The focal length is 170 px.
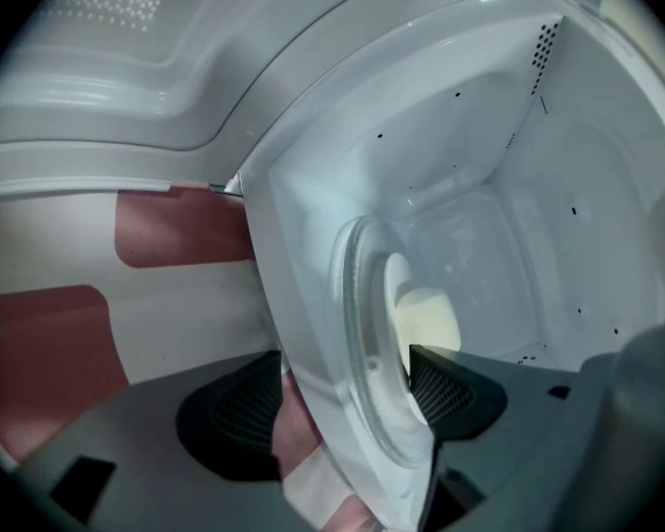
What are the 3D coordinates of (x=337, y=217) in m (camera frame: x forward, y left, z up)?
(0.125, -0.004, 0.035)

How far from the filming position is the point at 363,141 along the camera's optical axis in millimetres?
90

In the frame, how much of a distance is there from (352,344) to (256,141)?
11.2cm

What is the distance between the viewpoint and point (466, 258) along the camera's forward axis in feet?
0.771

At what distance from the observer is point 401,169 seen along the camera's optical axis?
0.519ft

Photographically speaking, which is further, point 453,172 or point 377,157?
point 453,172

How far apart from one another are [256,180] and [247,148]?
0.020 m

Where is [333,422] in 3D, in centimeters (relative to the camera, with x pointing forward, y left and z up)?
(7.4, 0.1, -8.2)

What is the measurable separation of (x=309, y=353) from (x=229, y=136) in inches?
4.21

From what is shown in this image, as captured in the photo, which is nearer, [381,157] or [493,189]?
[381,157]

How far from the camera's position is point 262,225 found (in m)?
0.090

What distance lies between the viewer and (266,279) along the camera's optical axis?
91mm

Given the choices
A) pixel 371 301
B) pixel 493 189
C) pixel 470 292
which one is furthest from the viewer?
pixel 470 292

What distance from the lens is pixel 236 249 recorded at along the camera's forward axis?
0.107 m

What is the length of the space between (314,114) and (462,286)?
0.300 m

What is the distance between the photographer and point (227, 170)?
8.1 centimetres

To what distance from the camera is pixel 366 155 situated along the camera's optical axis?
0.364 ft

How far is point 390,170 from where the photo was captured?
0.152m

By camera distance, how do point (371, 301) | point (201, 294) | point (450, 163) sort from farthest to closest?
point (450, 163)
point (371, 301)
point (201, 294)

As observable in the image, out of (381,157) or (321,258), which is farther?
(381,157)

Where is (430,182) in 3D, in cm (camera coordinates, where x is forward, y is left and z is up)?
(20.3, -13.2, 11.3)

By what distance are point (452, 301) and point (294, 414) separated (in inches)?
10.86

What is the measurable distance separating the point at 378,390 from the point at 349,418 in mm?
27
